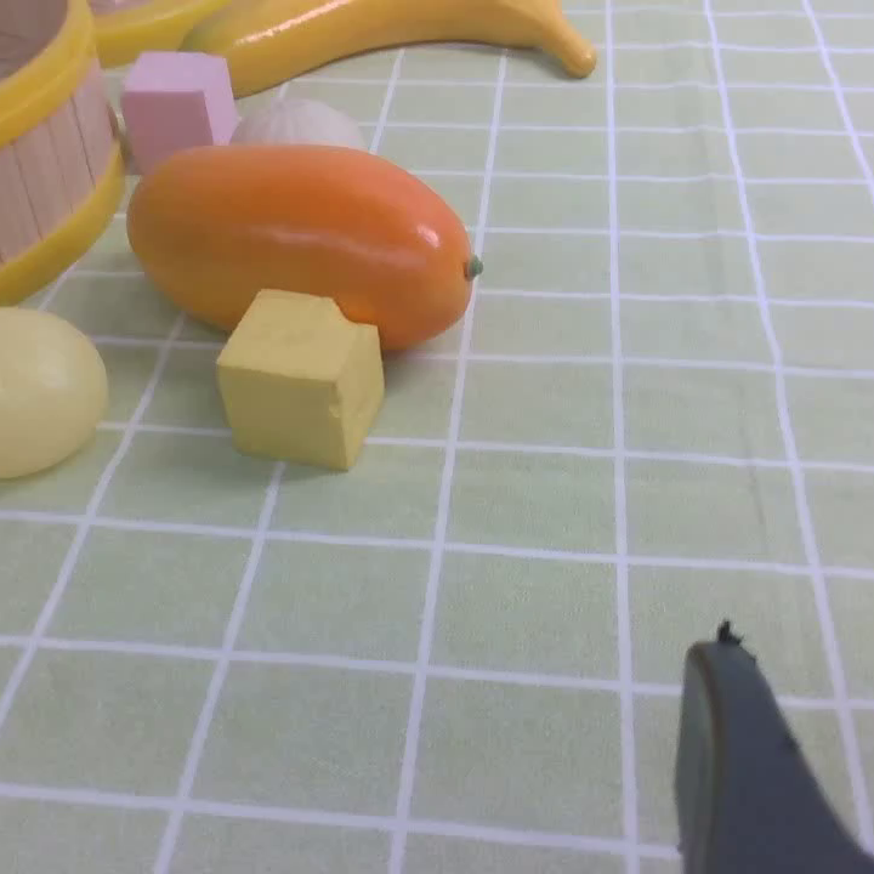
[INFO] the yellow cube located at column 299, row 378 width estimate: 5.1cm
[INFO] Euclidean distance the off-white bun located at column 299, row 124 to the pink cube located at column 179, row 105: 6.6cm
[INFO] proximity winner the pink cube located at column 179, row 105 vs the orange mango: the orange mango
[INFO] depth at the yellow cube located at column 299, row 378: 29.2cm
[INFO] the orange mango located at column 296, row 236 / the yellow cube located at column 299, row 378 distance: 4.9cm
